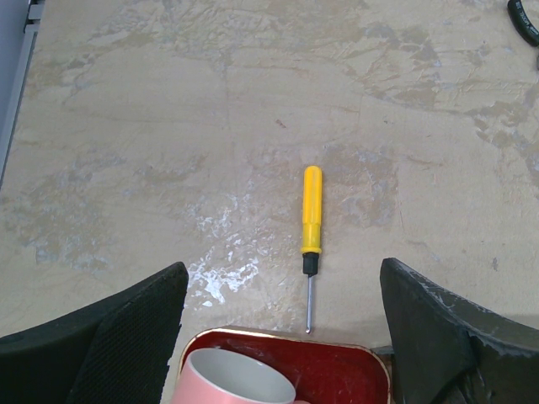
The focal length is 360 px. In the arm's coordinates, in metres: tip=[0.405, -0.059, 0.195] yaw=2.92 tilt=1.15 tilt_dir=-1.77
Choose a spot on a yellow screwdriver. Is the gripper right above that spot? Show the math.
Yellow screwdriver: pixel (311, 248)
Going straight down, the gripper lands at: (306, 297)
Offset right in the picture ≈ 0.005 m
Offset up in the picture ≈ 0.040 m
Picture right, in the arm's axes = (cos(yaw), sin(yaw)) = (cos(2.92), sin(2.92)) = (-0.976, 0.220)
Picture up, in the arm's axes = (-sin(yaw), cos(yaw)) = (-0.220, -0.976)
Move = offset right * picture right + offset up * picture up = 0.005 * (-0.976, 0.220) + 0.040 * (-0.220, -0.976) = (-0.014, -0.038) m
Goal = tip + move = (0.405, -0.059) + (-0.014, -0.038) = (0.391, -0.097) m
Length of the move = sqrt((-0.014)^2 + (-0.038)^2) = 0.040 m
Lined up (within 0.02 m)? 0.040 >= 0.02, so no
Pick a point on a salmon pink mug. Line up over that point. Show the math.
Salmon pink mug: pixel (224, 378)
Going straight down, the gripper lands at: (306, 297)
Offset right in the picture ≈ -0.053 m
Offset up in the picture ≈ -0.057 m
Picture right, in the arm's axes = (cos(yaw), sin(yaw)) = (cos(2.92), sin(2.92)) = (-0.976, 0.220)
Picture up, in the arm's axes = (-sin(yaw), cos(yaw)) = (-0.220, -0.976)
Move = offset right * picture right + offset up * picture up = -0.053 * (-0.976, 0.220) + (-0.057) * (-0.220, -0.976) = (0.064, 0.044) m
Goal = tip + move = (0.405, -0.059) + (0.064, 0.044) = (0.469, -0.015) m
Length of the move = sqrt(0.064^2 + 0.044^2) = 0.078 m
Lined up to begin with (within 0.02 m)? 0.078 >= 0.02, so no
